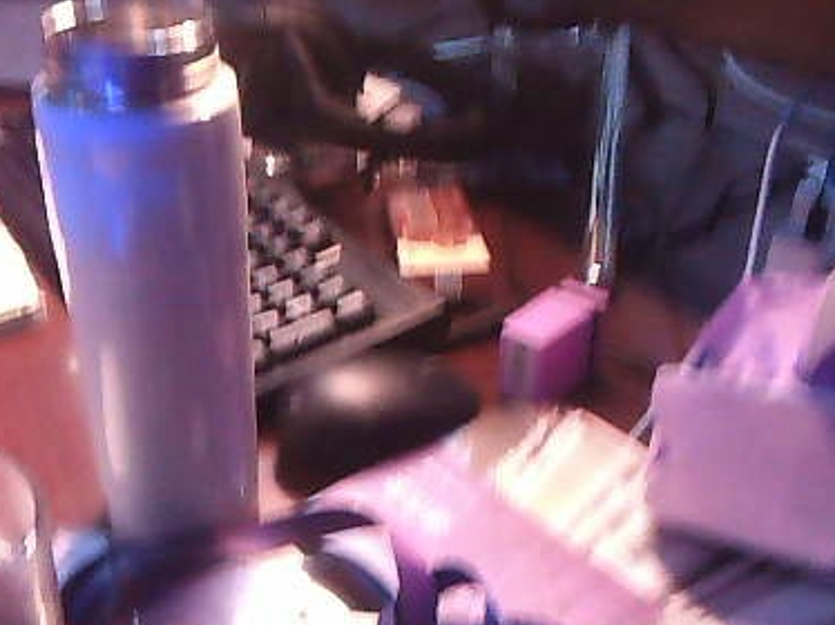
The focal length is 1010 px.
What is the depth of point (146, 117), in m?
0.313
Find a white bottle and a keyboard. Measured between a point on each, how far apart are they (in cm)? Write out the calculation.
White bottle: pixel (132, 97), depth ≈ 31.2 cm
Keyboard: pixel (331, 302), depth ≈ 51.6 cm
Offset across the image ≈ 7.8 cm
Depth offset = 51.6 − 31.2 = 20.4 cm
Distance = √(offset across the image² + depth offset²) = √(7.8² + 20.4²) = 21.8 cm
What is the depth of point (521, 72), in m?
0.748
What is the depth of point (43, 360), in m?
0.539
